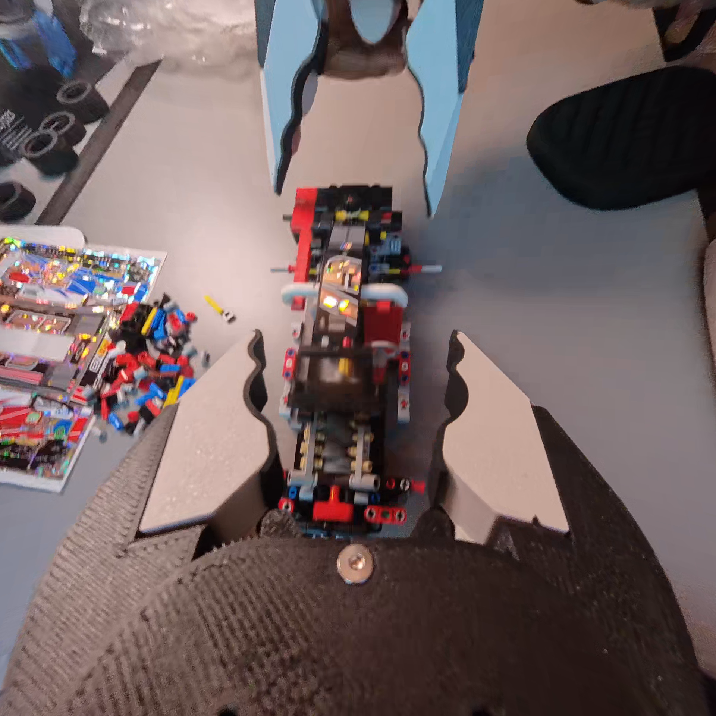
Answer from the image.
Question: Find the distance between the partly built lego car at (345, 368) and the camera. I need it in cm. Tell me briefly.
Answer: 16.2 cm or so.

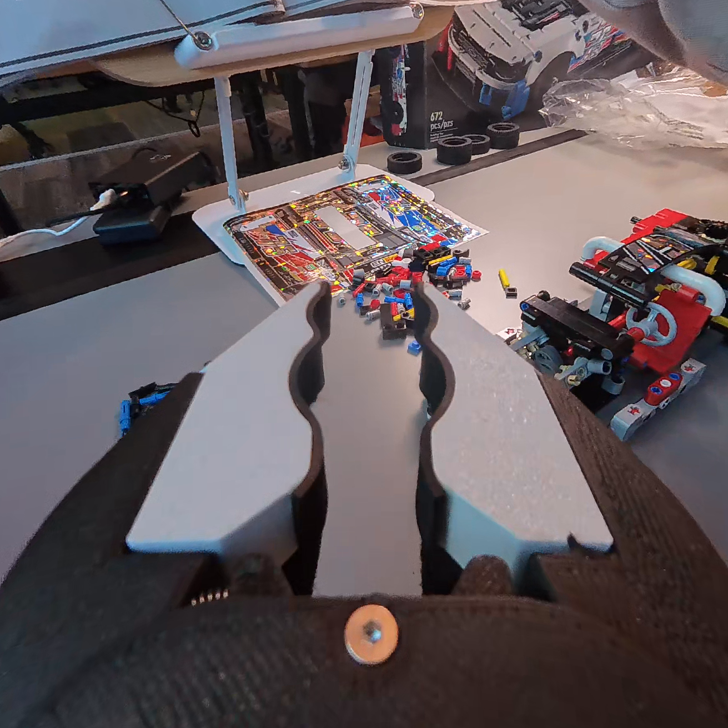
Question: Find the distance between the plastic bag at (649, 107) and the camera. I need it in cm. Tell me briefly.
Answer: 44.8 cm or so.

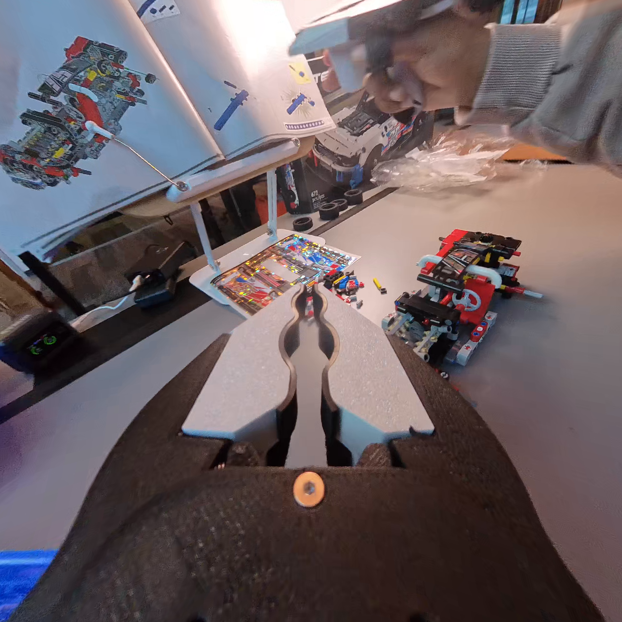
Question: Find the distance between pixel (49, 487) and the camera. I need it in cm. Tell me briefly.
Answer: 23.3 cm or so.

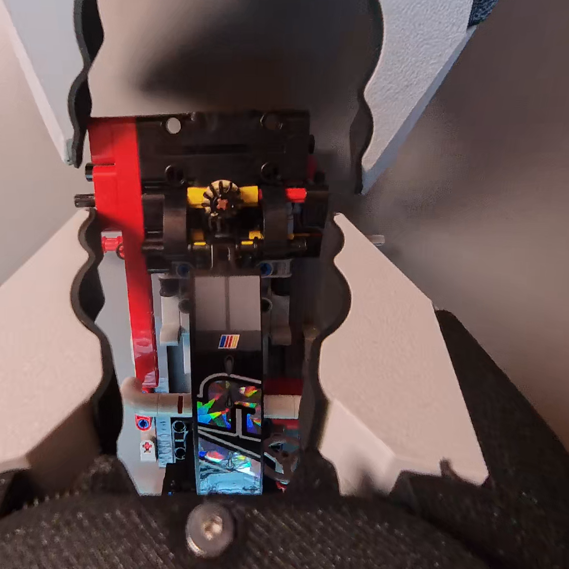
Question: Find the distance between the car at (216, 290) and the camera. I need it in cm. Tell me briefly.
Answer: 13.1 cm or so.

